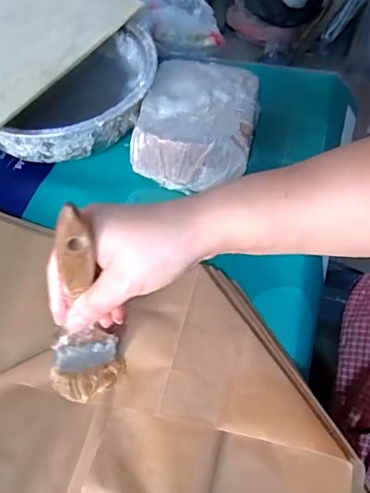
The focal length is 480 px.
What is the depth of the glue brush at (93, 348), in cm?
33.2
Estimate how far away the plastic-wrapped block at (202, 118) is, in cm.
51.3
